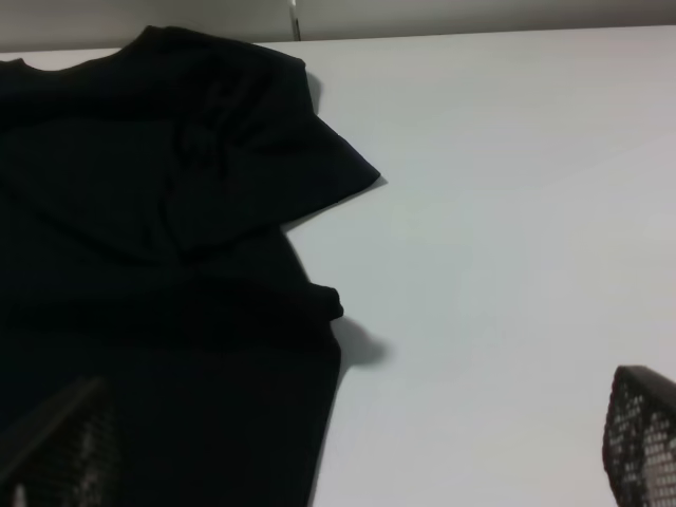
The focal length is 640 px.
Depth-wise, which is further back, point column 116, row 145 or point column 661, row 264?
Between point column 116, row 145 and point column 661, row 264, the object deeper in the scene is point column 116, row 145.
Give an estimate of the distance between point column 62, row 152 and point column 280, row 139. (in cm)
The distance separating point column 62, row 152 and point column 280, row 139 is roughly 19.2 centimetres.
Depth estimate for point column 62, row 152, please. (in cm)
The range from the camera to point column 62, row 152 is 56.9 centimetres.
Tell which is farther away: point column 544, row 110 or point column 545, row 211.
Comparing point column 545, row 211 and point column 544, row 110, the more distant object is point column 544, row 110.
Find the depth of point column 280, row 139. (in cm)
The camera depth at point column 280, row 139 is 55.5 centimetres.
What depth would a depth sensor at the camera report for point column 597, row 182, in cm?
From where the picture was taken, point column 597, row 182 is about 51.8 centimetres away.
